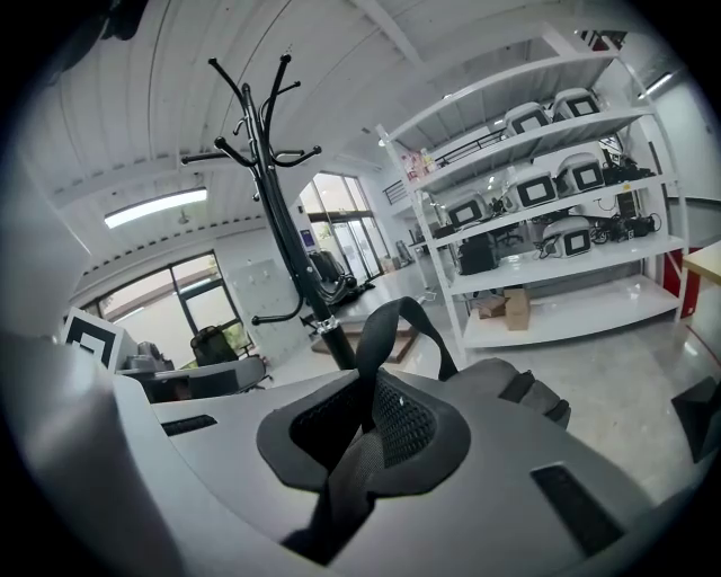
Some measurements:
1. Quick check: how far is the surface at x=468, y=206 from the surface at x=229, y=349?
About 3.3 m.
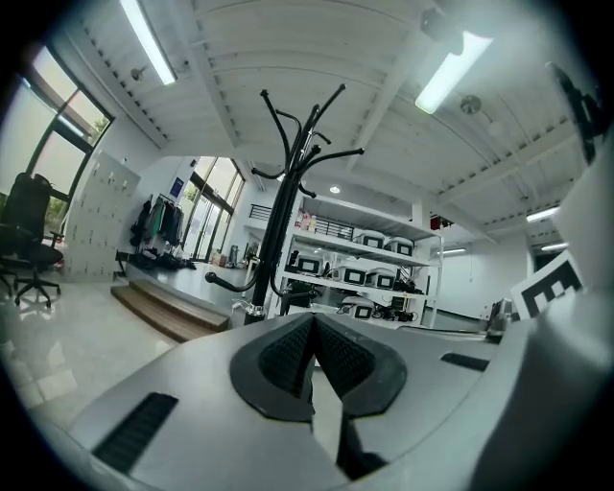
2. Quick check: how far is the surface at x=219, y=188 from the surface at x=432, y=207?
About 6.6 m.
